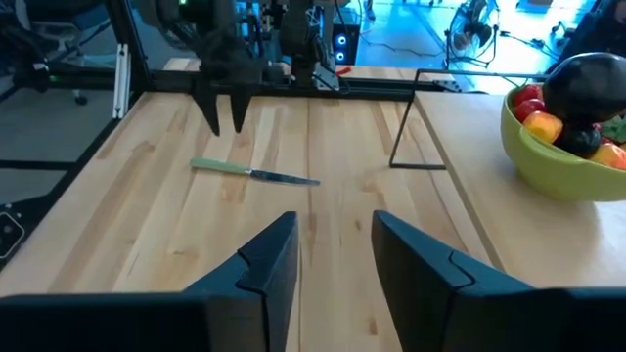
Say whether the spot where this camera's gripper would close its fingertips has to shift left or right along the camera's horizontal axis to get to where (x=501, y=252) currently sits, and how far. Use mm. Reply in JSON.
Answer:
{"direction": "right", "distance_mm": 148}

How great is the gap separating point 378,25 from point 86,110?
276.8 cm

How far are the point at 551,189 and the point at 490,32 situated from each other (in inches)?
119.80

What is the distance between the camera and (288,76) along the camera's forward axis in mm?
732

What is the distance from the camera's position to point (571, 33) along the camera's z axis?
9.544ft

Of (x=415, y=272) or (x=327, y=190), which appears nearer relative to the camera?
(x=415, y=272)

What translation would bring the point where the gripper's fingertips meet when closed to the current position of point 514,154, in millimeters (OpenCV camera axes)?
(179, -37, 184)

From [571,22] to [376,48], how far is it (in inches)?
88.73

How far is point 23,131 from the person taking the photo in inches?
74.64

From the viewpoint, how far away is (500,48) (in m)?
3.13

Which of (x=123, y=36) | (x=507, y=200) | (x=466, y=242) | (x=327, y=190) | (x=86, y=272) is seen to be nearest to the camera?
(x=507, y=200)

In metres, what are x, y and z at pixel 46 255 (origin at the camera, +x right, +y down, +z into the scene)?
(-0.337, 0.104, 0.399)

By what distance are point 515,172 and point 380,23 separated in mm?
3489

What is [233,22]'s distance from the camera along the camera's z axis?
42.0 centimetres

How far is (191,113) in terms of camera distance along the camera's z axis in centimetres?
65.5

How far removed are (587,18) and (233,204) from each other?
3536 millimetres

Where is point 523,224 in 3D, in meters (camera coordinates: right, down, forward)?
(0.193, 0.045, 0.285)

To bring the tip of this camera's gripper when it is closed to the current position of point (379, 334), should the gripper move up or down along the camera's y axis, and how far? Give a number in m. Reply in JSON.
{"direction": "down", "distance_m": 0.159}

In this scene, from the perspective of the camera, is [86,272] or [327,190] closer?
[86,272]

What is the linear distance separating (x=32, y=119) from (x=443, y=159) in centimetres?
252.5

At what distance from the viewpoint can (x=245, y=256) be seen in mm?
73

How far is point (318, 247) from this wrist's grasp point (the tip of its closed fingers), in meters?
0.33

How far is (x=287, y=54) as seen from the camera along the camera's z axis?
67.3 centimetres

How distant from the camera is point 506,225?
0.931ft

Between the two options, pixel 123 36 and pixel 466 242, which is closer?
pixel 466 242

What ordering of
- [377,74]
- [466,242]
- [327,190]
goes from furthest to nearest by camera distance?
[377,74]
[327,190]
[466,242]

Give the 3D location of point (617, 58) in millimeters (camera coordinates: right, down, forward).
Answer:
(239, -91, 246)
